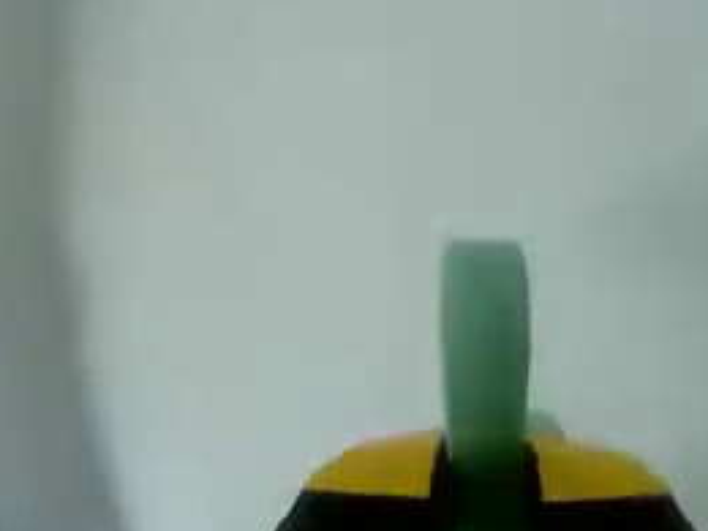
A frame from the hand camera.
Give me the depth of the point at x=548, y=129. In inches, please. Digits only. 13.8
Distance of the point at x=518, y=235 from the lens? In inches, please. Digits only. 15.2
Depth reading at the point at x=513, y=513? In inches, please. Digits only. 4.1
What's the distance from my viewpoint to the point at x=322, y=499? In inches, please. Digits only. 3.7
